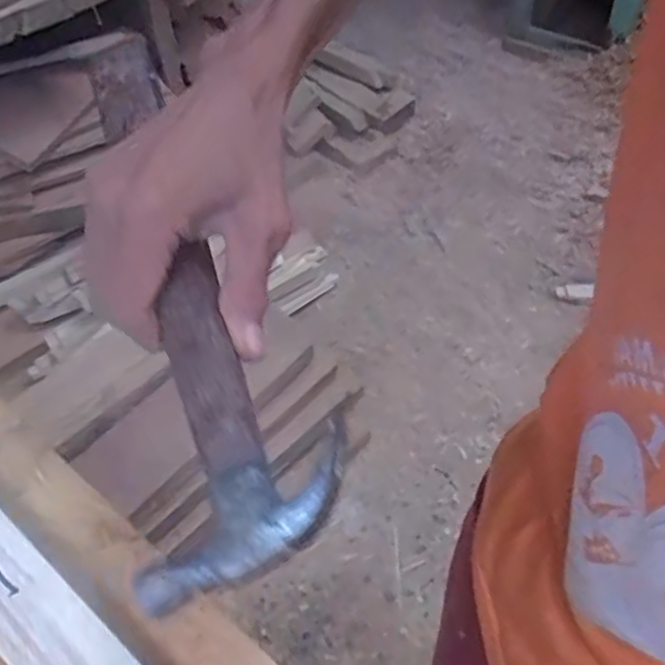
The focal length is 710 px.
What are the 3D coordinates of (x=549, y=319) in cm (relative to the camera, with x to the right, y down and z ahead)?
(58.9, -3.7, 192.7)

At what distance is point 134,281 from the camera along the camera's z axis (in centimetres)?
31.6

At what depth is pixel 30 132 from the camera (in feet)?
5.479

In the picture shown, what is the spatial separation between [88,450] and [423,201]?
1.363 m

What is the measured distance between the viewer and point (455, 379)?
5.861 ft

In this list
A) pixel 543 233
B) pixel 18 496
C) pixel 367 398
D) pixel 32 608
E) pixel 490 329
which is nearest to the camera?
pixel 32 608

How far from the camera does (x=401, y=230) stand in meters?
2.149

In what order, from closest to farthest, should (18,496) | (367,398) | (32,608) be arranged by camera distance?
1. (32,608)
2. (18,496)
3. (367,398)

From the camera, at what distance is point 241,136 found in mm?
337

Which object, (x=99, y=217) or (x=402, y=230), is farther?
(x=402, y=230)

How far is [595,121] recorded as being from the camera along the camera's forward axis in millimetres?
2599

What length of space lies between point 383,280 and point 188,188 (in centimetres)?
168.3

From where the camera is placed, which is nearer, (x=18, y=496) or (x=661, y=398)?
(x=661, y=398)

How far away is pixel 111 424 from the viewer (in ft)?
4.408

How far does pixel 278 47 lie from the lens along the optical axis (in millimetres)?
355

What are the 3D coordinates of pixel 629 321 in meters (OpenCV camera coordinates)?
(0.132, -0.005, 0.315)

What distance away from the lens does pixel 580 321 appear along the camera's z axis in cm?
193.1

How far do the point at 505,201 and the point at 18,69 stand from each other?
1452 mm

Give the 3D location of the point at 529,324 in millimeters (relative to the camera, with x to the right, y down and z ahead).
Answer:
(534, -22, 1919)

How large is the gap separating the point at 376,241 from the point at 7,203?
991 mm

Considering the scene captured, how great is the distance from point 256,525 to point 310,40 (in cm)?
24.6

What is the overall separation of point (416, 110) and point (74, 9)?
53.12 inches

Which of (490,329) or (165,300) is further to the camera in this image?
(490,329)
